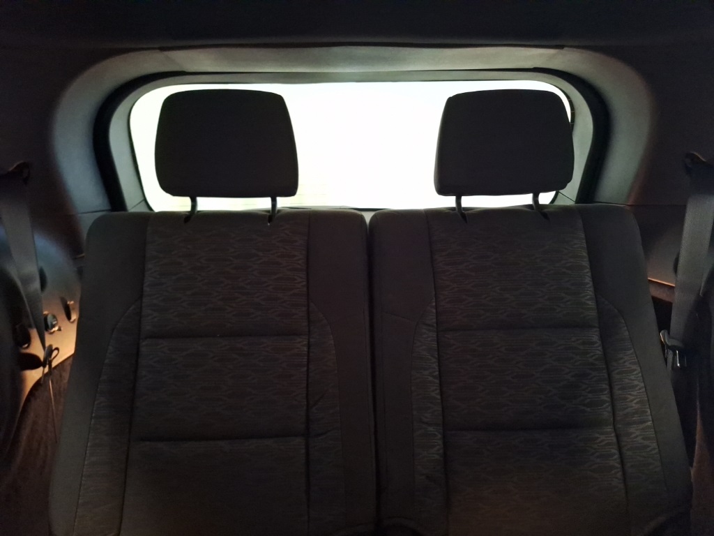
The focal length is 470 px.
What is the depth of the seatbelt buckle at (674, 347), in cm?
86.0
